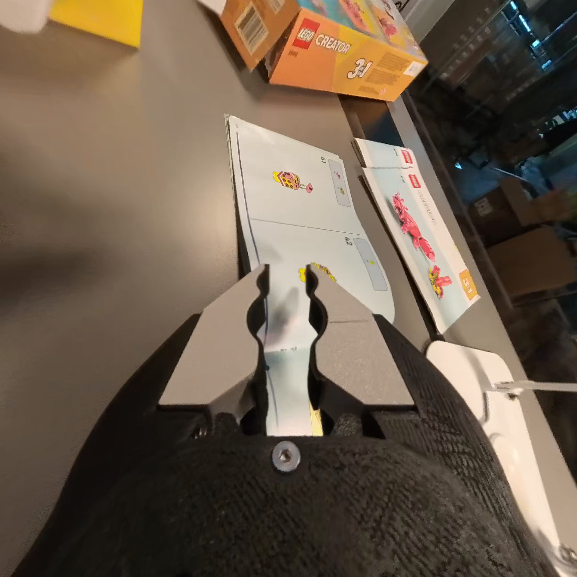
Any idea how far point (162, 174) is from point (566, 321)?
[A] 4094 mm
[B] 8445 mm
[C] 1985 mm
A
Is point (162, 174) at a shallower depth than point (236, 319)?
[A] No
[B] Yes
A
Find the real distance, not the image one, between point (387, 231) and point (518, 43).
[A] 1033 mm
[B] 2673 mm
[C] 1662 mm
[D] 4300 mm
D
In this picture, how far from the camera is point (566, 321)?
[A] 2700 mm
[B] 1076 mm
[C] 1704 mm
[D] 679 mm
A
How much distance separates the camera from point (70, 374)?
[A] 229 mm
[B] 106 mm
B
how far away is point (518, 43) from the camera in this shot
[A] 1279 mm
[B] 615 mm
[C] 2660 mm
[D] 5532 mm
C
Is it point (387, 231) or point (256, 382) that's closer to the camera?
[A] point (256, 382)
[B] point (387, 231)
A
